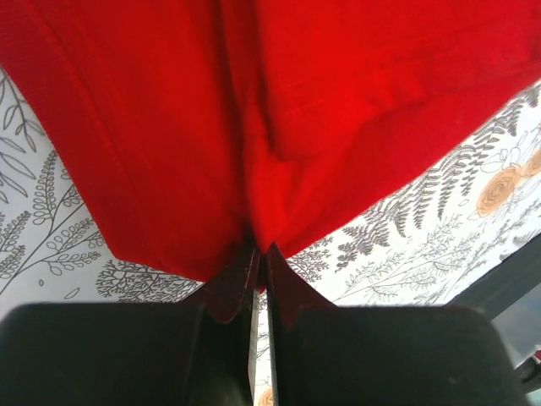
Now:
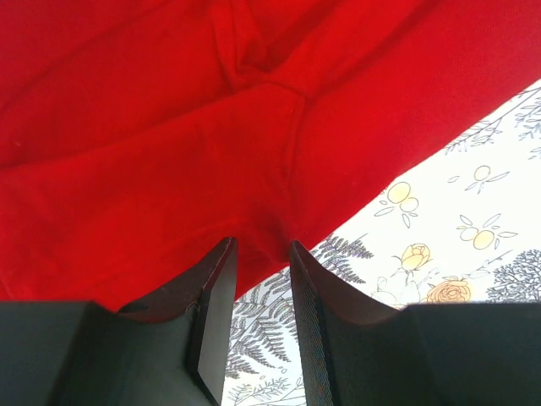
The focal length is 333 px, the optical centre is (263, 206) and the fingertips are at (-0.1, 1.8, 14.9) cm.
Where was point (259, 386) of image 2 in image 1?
[380, 264]
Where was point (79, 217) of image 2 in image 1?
out of view
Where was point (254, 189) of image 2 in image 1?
out of view
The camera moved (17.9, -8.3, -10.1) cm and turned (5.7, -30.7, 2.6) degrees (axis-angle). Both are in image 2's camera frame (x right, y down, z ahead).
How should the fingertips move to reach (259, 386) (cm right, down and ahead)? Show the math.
Same point in image 1: (380, 264)
Lens distortion: small
Without the rotation = (380, 264) rotated by (-5.7, 30.7, -2.6) degrees = (676, 323)
Disparity in x = 676 - 259 = 417 px
Pixels from centre = 676 - 263 = 413 px
Depth = (focal length × move right - pixels from centre × move ahead) / disparity = (333 × 17.9 - 413 × (-10.1)) / 417 = (5960.7 - (-4171.3)) / 417 = 10132 / 417 = 24.3 cm
Right of the camera ≈ -0.3 cm
Down from the camera ≈ 13.4 cm
Offset = (right, down, depth) - fingertips = (-0.3, 13.4, 24.3) - (-0.1, 1.8, 14.9) = (-0.2, 11.6, 9.4) cm
Between the fingers? no
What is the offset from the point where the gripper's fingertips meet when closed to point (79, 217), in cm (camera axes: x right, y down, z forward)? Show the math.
Same point in image 1: out of view, so can't triangulate
Estimated depth ≈ 17.0 cm
Right of the camera = (x - centre x) × depth / focal length = (79 - 263) × 17.0 / 333 = -9.4 cm
Down from the camera = (y - centre y) × depth / focal length = (217 - 206) × 17.0 / 333 = 0.6 cm
Offset = (right, down, depth) - fingertips = (-9.4, 0.6, 17.0) - (-0.1, 1.8, 14.9) = (-9.3, -1.2, 2.1) cm
Between the fingers? no
